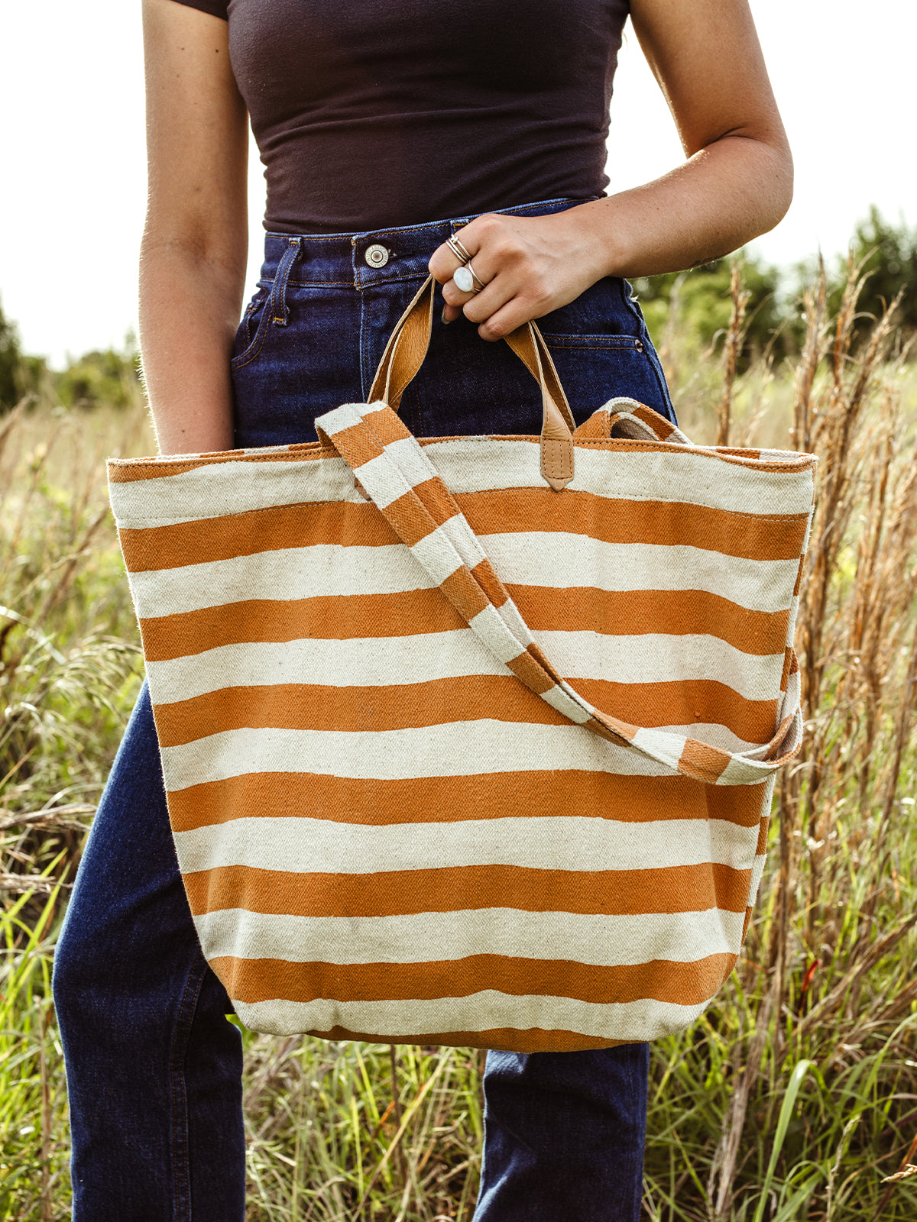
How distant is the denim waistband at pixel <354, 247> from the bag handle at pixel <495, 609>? About 0.307 m.
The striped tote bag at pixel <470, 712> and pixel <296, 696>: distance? About 0.130 m.
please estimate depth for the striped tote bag About 0.919 m.
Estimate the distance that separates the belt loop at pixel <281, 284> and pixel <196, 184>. About 0.177 m.
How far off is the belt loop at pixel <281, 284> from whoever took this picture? About 0.997 m.
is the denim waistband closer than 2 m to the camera Yes.
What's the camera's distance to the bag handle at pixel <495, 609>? About 0.904 m.
